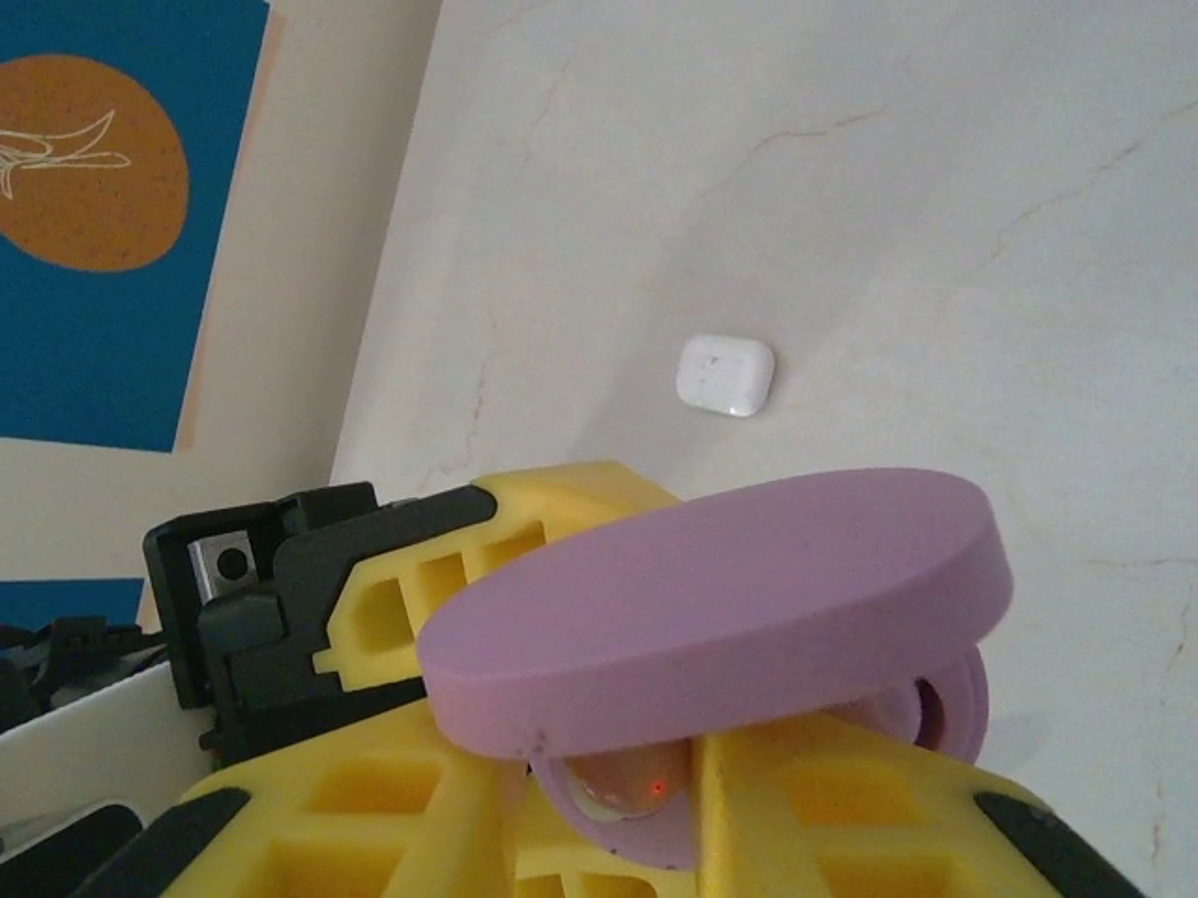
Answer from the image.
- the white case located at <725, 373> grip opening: 0.06 metres
